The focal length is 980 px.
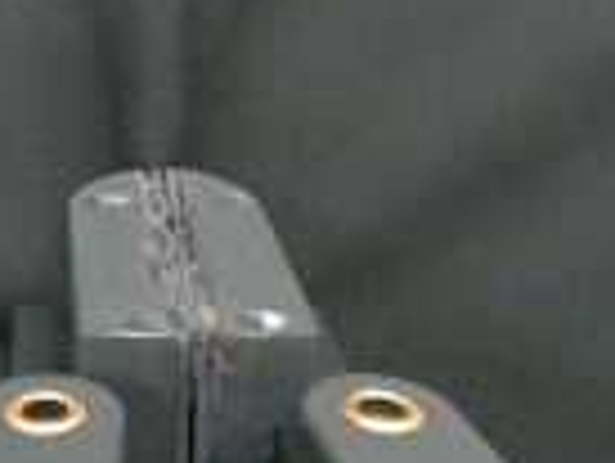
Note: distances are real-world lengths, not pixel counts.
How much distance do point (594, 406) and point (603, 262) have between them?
0.078ft

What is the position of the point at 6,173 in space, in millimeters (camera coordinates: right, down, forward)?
(-49, -10, 154)

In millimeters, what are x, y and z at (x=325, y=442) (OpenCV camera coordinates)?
(1, 15, 72)

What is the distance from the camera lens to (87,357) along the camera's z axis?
0.267 ft

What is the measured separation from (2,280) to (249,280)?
69 millimetres

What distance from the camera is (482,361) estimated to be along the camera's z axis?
0.558ft

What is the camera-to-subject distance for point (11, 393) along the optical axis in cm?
7.3

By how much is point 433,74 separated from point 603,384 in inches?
2.26

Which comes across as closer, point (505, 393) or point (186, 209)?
point (186, 209)

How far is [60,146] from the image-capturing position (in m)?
0.16

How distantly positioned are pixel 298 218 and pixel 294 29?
3.4cm

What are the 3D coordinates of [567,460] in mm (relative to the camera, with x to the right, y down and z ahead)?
(39, 36, 167)

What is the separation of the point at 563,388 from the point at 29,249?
0.09m

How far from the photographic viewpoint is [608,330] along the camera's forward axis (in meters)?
0.17

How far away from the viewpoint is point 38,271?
5.93 inches

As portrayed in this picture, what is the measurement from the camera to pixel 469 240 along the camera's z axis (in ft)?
0.57

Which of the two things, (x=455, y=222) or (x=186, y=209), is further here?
(x=455, y=222)

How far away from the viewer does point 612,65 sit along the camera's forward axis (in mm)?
183

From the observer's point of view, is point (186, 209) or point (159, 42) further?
point (159, 42)

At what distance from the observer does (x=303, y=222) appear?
168 millimetres
